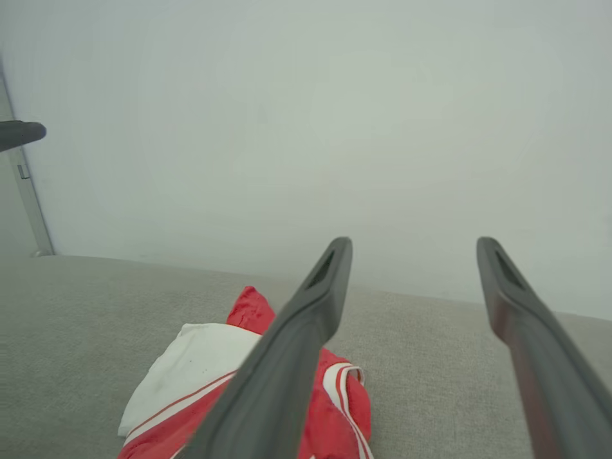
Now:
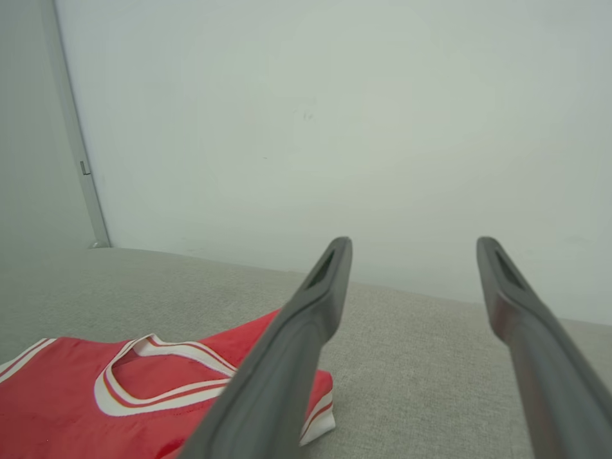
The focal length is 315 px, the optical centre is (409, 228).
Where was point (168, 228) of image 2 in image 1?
[117, 233]
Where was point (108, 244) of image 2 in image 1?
[51, 252]
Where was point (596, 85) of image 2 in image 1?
[539, 88]
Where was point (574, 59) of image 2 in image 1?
[519, 63]
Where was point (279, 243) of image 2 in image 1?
[236, 246]
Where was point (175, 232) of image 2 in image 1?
[124, 237]
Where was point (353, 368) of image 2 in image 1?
hidden
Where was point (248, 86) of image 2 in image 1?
[198, 85]
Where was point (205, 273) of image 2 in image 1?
[155, 279]
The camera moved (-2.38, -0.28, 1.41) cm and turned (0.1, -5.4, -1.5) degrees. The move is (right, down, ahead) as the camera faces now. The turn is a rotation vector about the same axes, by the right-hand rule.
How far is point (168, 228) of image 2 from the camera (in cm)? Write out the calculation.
Same point in image 1: (117, 233)
Lens distortion: too large to triangulate
Depth ≈ 80.4 cm
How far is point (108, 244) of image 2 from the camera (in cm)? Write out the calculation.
Same point in image 1: (51, 252)
Lens distortion: too large to triangulate
Depth ≈ 87.5 cm
